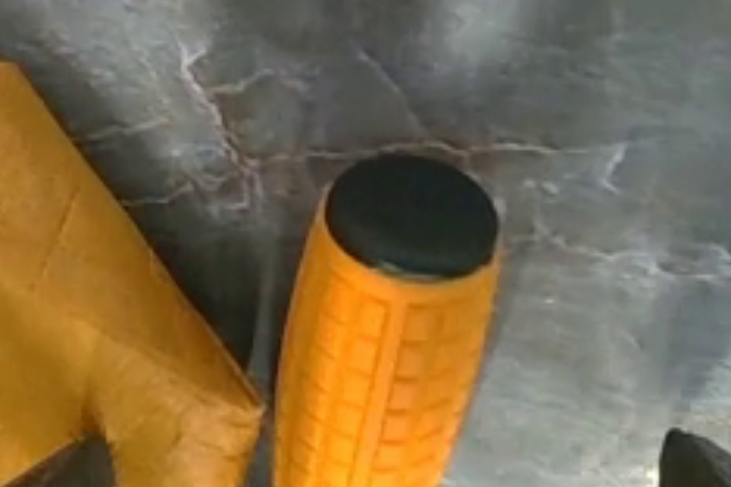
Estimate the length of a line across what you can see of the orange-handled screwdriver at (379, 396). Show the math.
Real size ≈ 2.2 cm
Opposite edges: (280, 372), (462, 417)
Size in pixels = √((462 - 280)² + (417 - 372)²) = 187 px
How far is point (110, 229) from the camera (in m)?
0.141
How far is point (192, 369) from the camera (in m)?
0.142
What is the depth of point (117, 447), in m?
0.152
